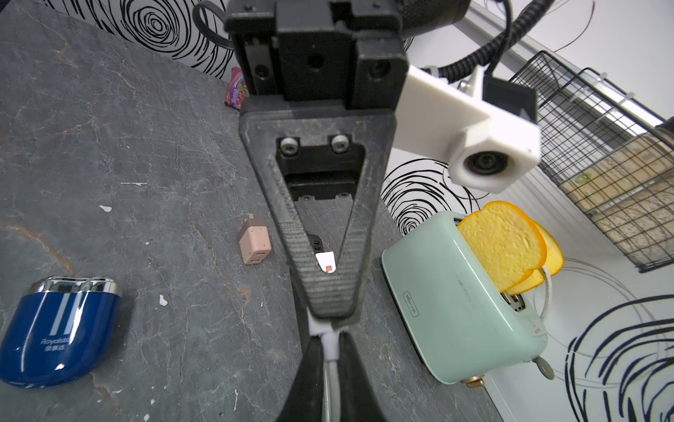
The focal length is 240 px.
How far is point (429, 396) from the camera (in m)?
0.364
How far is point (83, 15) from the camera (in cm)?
44.1
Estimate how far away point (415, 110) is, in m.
0.114
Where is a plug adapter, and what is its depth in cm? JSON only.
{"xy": [254, 244], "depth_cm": 29.6}
